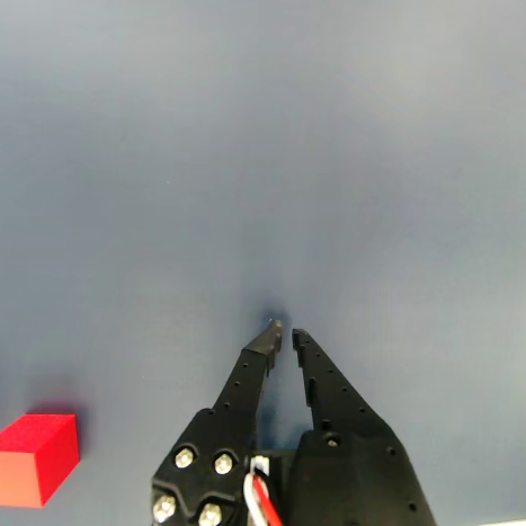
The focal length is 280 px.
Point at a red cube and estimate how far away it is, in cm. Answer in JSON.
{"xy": [27, 460], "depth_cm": 12.4}
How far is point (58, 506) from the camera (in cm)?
16.3
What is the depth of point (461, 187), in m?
0.165
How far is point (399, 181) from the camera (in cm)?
16.3
